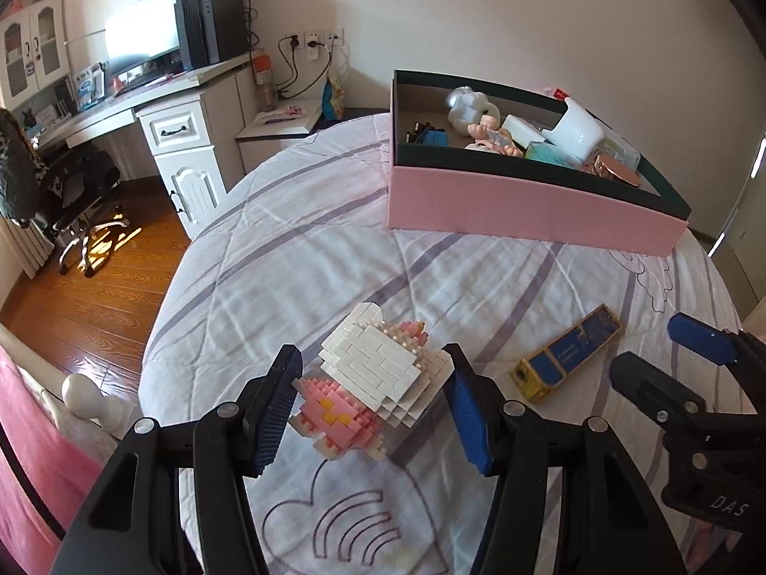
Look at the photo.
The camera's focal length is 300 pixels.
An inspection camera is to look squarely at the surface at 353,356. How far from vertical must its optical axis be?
16°
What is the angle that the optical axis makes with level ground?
51°
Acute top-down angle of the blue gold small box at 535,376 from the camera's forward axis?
62°
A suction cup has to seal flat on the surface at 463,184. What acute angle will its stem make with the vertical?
88°
